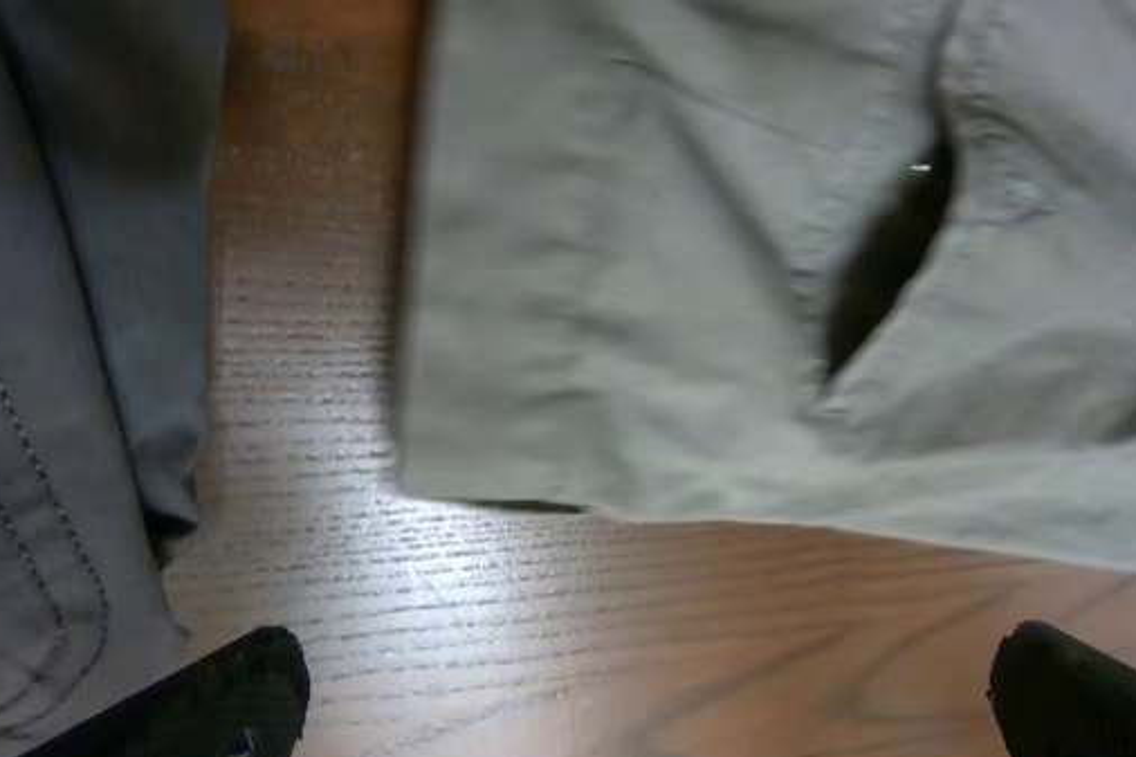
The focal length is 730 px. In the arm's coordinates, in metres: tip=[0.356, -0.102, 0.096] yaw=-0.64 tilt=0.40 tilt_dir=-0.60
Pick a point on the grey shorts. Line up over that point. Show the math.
Grey shorts: at (41, 338)
Where the gripper would land: (486, 368)
Error right in the picture ≈ -0.076 m
Error up in the picture ≈ 0.030 m
Picture right, in the arm's axes = (cos(yaw), sin(yaw)) = (cos(-0.64), sin(-0.64)) = (0.802, -0.597)
Picture up, in the arm's axes = (-sin(yaw), cos(yaw)) = (0.597, 0.802)
Move = error right × picture right + error up × picture up = -0.076 × (0.802, -0.597) + 0.030 × (0.597, 0.802) = (-0.043, 0.069) m
Goal = tip + move = (0.356, -0.102) + (-0.043, 0.069) = (0.313, -0.033) m
Length of the move = √((-0.043)² + 0.069²) = 0.081 m
Lined up before the move (within 0.02 m)? 0.081 ≥ 0.02, so no
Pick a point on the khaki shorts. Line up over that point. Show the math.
Khaki shorts: at (670, 268)
Where the gripper would land: (486, 368)
Error right in the picture ≈ 0.050 m
Error up in the picture ≈ 0.022 m
Picture right, in the arm's axes = (cos(yaw), sin(yaw)) = (cos(-0.64), sin(-0.64)) = (0.802, -0.597)
Picture up, in the arm's axes = (-sin(yaw), cos(yaw)) = (0.597, 0.802)
Move = error right × picture right + error up × picture up = 0.050 × (0.802, -0.597) + 0.022 × (0.597, 0.802) = (0.053, -0.012) m
Goal = tip + move = (0.356, -0.102) + (0.053, -0.012) = (0.409, -0.114) m
Length of the move = √(0.053² + (-0.012)²) = 0.054 m
Lined up before the move (within 0.02 m)? 0.054 ≥ 0.02, so no
